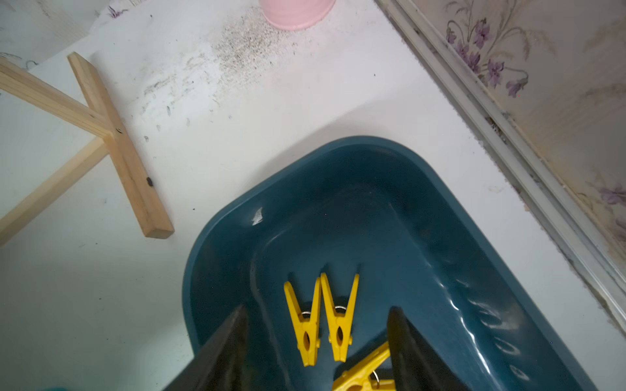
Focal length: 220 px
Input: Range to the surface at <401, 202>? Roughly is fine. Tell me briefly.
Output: It's 169mm away.
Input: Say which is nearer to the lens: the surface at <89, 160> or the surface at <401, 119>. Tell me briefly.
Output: The surface at <401, 119> is closer.
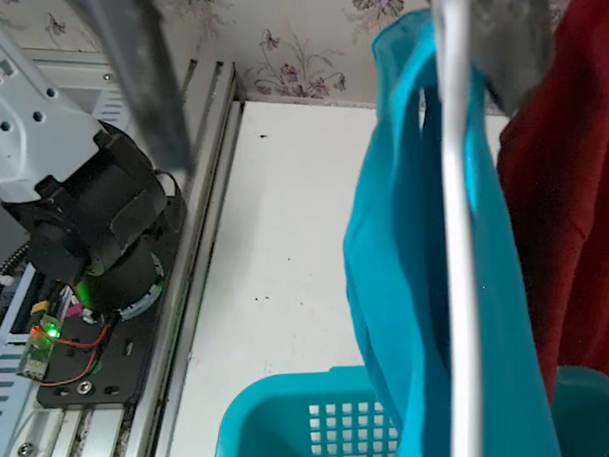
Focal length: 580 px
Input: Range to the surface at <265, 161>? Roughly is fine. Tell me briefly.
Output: It's 652mm away.
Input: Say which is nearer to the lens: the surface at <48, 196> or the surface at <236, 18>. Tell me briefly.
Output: The surface at <48, 196> is closer.
